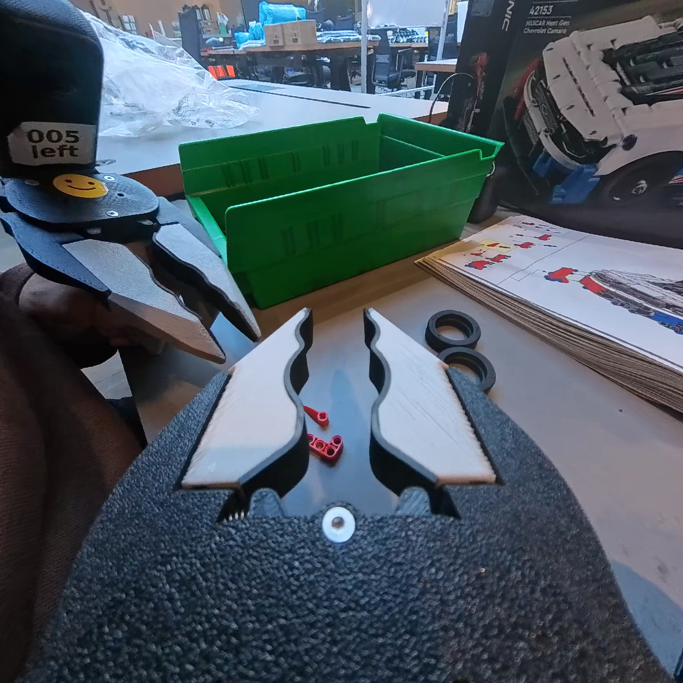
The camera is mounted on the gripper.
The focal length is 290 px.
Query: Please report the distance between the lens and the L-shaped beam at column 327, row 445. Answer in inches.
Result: Looking through the camera, the L-shaped beam at column 327, row 445 is about 7.1in away.
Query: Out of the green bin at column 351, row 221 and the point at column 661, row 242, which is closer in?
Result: Between the green bin at column 351, row 221 and the point at column 661, row 242, the lens is nearest to the green bin at column 351, row 221.
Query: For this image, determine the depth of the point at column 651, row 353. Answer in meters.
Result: The point at column 651, row 353 sits 0.191m from the camera.
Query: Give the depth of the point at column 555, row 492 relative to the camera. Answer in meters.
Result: The point at column 555, row 492 has a depth from the camera of 0.061m.
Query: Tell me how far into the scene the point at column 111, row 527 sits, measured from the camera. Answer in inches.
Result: From where the picture was taken, the point at column 111, row 527 is about 2.1in away.
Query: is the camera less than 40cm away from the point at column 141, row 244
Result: Yep
